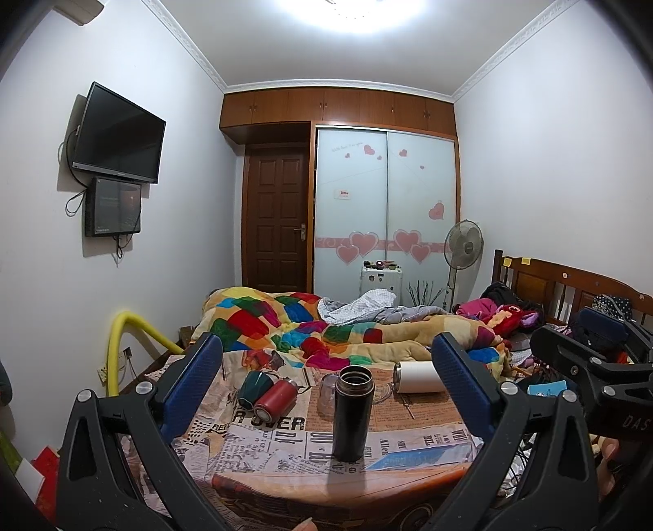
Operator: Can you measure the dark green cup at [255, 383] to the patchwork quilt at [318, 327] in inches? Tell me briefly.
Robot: It's about 24.3 inches.
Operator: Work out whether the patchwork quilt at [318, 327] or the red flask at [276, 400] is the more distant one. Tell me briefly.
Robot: I think the patchwork quilt.
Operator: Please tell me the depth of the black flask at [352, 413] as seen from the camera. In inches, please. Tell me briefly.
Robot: Depth: 13.4 inches.
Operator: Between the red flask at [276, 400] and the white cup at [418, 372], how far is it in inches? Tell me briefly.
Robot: Around 13.5 inches, point to point.
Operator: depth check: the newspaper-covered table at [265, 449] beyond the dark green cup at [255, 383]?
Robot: Nope.
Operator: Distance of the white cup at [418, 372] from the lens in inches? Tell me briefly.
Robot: It's roughly 21.4 inches from the lens.
